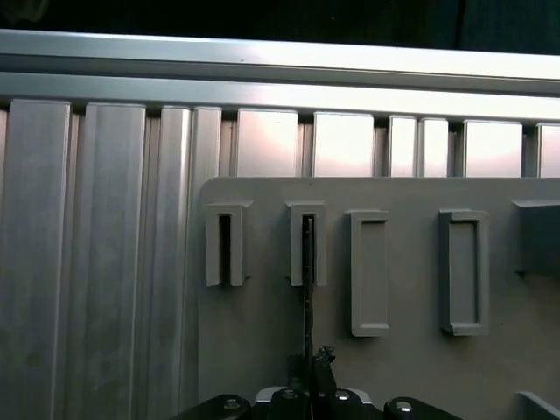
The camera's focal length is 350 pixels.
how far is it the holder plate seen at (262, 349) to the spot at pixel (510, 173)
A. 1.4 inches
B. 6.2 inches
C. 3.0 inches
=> B
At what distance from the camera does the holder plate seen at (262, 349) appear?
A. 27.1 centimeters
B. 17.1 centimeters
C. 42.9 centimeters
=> B
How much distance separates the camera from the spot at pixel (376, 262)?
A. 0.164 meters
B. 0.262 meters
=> A
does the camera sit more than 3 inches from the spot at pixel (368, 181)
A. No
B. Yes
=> B
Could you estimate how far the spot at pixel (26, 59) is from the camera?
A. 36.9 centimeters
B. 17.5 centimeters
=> B
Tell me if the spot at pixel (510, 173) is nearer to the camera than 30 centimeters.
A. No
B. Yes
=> B
